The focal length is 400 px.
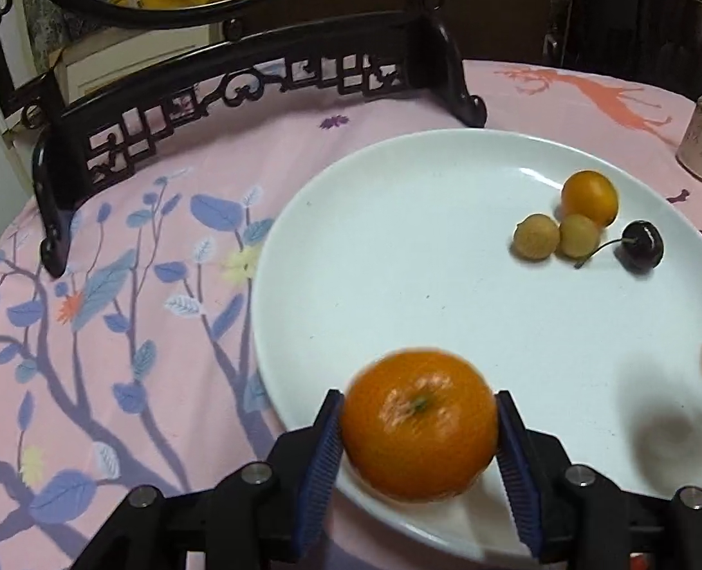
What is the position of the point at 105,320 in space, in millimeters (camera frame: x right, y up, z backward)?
(-152, -20, -209)

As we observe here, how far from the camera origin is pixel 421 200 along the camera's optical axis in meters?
0.232

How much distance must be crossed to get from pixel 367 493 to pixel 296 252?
0.116 meters

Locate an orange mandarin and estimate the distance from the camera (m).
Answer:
(420, 423), 0.092 m

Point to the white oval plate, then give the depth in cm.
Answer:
(391,290), 19.5 cm

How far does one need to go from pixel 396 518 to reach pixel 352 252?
0.450ft

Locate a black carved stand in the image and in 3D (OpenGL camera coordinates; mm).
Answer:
[249, 84], at (-92, 169, -300)

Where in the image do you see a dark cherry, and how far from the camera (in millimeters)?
[642, 243], 179 millimeters

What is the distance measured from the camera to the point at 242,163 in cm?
29.5

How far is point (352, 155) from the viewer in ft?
0.737

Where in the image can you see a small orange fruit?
(591, 197)

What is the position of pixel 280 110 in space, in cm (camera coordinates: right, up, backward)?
(-7.3, 16.6, -35.1)

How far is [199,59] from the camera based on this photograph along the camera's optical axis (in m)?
0.260

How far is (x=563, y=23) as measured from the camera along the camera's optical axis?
0.760 m

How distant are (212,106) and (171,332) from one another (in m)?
0.204

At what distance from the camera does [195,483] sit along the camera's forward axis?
14.5cm

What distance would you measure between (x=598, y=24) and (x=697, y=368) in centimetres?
272.6

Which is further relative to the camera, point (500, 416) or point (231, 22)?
point (231, 22)

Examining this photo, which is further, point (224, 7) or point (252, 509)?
point (224, 7)

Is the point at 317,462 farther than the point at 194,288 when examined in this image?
No

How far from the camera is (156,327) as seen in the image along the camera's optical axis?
0.200m

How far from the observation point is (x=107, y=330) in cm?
20.4
